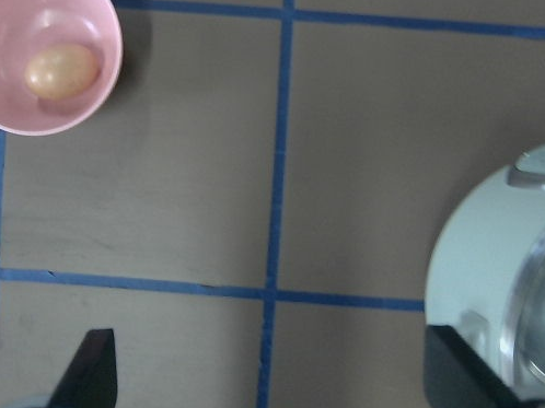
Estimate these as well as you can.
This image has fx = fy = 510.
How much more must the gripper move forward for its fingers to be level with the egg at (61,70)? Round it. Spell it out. Ten inches.
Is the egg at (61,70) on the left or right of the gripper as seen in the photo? Left.
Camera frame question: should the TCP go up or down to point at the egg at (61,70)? Up.
